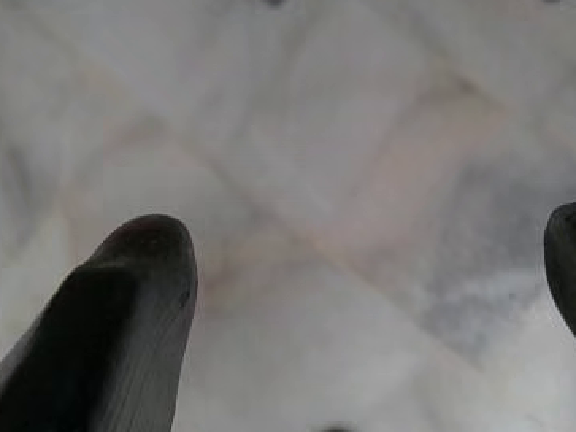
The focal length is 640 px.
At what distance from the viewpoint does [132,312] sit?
0.231 ft

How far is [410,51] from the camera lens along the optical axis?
0.72 meters

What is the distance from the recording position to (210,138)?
71.5 cm

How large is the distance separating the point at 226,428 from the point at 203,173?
0.27m

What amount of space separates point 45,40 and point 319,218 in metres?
0.41

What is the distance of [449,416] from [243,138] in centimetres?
36.0

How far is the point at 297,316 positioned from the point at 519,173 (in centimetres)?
28.1

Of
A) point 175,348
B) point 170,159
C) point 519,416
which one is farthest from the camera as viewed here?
point 170,159

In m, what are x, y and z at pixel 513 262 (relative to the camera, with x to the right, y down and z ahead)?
(0.234, 0.049, 0.658)

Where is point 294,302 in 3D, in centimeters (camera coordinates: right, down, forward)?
(0.7, 9.0, 66.9)

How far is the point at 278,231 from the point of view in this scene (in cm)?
68.5

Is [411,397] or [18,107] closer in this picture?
[411,397]

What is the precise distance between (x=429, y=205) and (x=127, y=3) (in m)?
0.44

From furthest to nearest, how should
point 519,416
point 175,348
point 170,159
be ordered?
point 170,159
point 519,416
point 175,348

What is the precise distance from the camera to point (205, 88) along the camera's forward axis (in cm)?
73.1

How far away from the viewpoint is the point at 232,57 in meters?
0.74

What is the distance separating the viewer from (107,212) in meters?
0.71

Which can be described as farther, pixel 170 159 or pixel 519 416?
pixel 170 159

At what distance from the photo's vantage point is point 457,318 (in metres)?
0.65

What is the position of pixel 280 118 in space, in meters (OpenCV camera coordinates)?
(-0.008, -0.109, 0.712)

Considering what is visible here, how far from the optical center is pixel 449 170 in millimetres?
683

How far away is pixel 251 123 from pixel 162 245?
2.082ft
